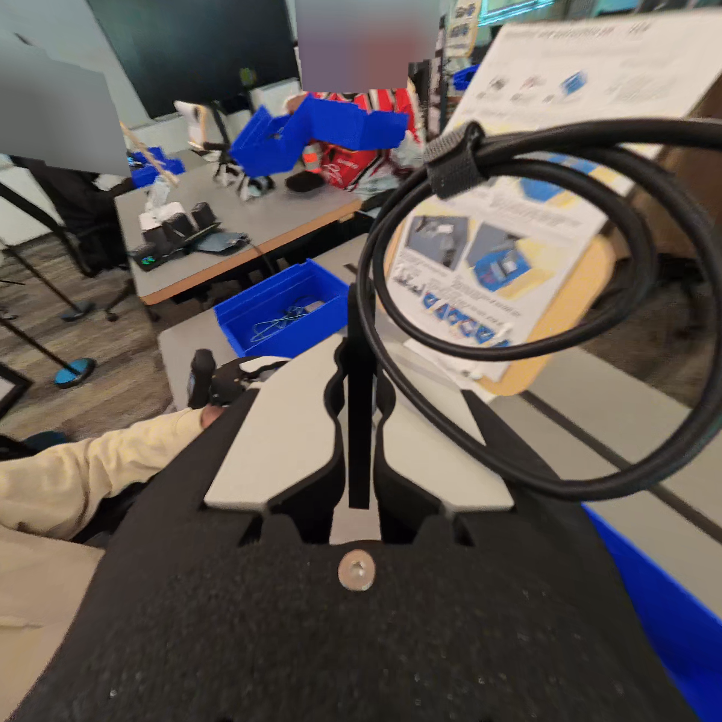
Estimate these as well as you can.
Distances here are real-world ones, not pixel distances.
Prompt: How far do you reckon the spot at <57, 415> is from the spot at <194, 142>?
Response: 6.3 feet

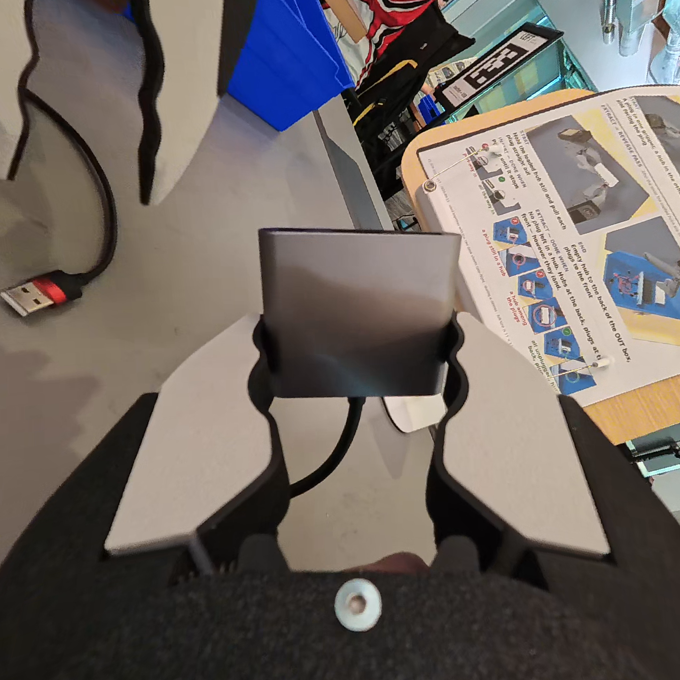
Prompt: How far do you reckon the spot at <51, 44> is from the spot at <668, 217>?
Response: 1.6 feet

